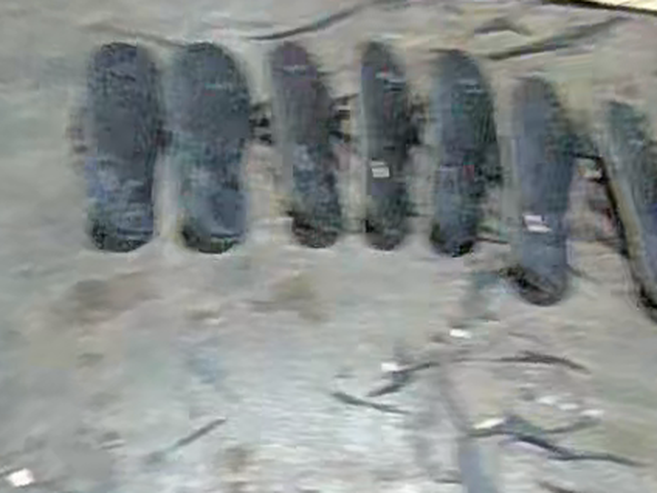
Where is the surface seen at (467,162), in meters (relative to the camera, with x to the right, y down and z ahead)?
(0.128, -0.078, 0.863)

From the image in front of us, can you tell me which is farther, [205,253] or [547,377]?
[205,253]

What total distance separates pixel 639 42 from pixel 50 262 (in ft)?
2.177

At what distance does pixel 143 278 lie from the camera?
32.41 inches

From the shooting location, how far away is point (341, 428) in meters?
0.732

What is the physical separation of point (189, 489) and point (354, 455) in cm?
12.7

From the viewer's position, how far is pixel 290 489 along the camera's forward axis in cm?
69.6

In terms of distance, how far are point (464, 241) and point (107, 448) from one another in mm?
354

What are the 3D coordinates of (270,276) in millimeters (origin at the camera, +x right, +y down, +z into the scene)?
(-51, 26, 817)

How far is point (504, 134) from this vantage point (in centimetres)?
87.8

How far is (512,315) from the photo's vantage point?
31.25 inches

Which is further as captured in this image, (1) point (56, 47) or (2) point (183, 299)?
(1) point (56, 47)

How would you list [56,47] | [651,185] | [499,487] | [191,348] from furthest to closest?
1. [56,47]
2. [651,185]
3. [191,348]
4. [499,487]

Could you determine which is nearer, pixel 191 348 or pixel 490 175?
pixel 191 348

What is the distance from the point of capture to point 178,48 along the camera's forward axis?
96.8 centimetres

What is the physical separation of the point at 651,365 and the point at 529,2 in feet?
1.550

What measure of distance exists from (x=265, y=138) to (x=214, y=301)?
17.9 centimetres

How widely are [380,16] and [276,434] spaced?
0.538 metres

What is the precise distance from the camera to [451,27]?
103.8 centimetres

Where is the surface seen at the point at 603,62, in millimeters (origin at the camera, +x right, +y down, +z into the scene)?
(297, -198, 1011)

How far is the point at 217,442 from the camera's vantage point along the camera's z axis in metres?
0.718

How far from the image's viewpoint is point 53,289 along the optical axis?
81.9 centimetres

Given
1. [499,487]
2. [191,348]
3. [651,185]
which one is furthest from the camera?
[651,185]
